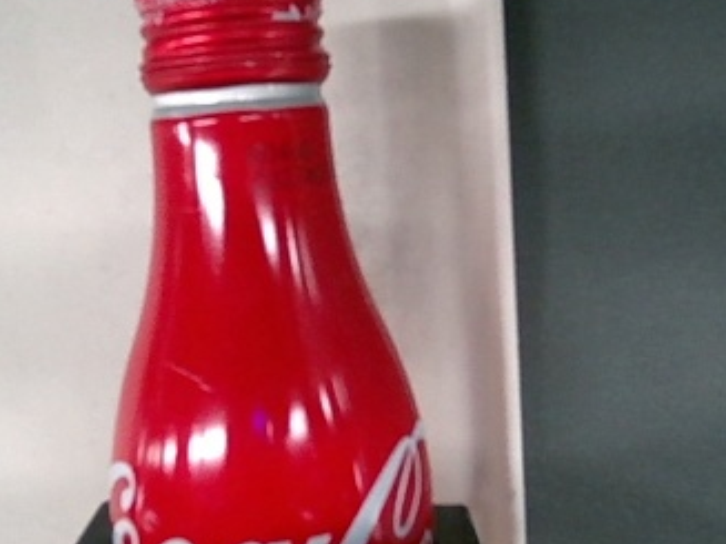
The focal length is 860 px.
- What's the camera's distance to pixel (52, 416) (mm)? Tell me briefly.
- Pixel (52, 416) appears at a camera distance of 195 millimeters.
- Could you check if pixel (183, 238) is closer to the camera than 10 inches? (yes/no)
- Yes.
